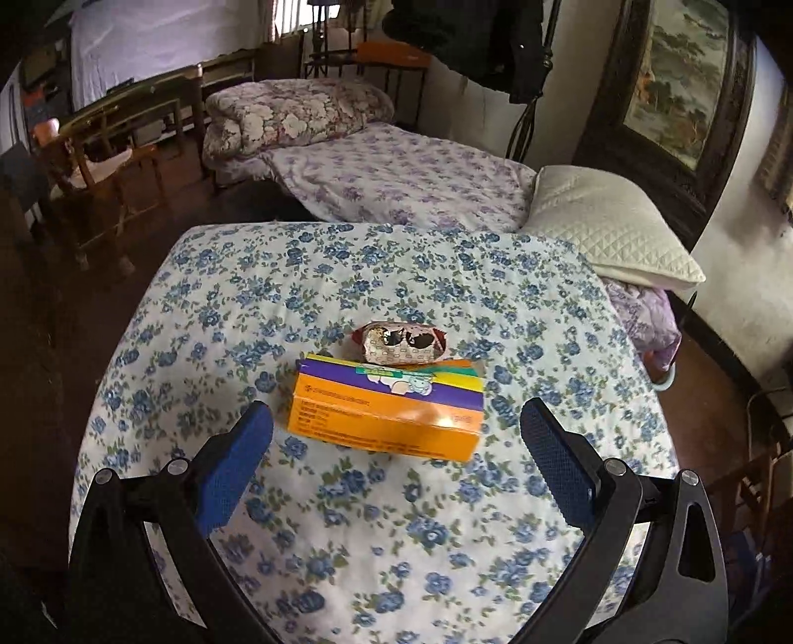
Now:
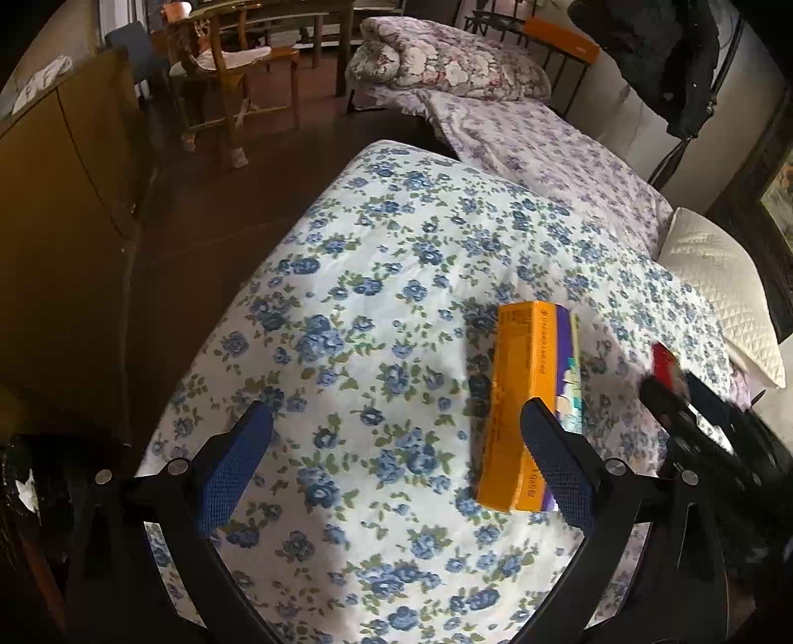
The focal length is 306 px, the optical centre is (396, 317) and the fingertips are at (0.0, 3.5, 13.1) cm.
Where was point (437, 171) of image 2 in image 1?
[224, 242]
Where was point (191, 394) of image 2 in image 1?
[82, 467]
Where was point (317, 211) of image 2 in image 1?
[137, 311]
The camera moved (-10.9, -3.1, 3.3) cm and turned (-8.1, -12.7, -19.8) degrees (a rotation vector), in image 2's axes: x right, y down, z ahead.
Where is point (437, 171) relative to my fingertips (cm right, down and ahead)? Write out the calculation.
Same point in image 1: (224, 242)
Lens distortion: too large to triangulate
Depth by eye ≈ 24.7 cm
Right of the camera ≈ 3.6 cm
Down from the camera ≈ -12.9 cm
Offset = (right, down, depth) - fingertips = (3.6, -12.9, 24.7) - (0.0, 3.5, 13.1) = (3.6, -16.4, 11.6) cm
If I closed now, would that point be between the fingertips? no
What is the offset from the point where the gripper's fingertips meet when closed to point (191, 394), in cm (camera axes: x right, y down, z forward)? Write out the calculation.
Same point in image 1: (82, 467)
Lens distortion: too large to triangulate
Depth by eye ≈ 13.4 cm
Right of the camera ≈ -11.1 cm
Down from the camera ≈ 4.1 cm
Offset = (right, down, depth) - fingertips = (-11.1, 4.1, 13.4) - (0.0, 3.5, 13.1) = (-11.1, 0.6, 0.3) cm
If I closed now, would that point be between the fingertips? no
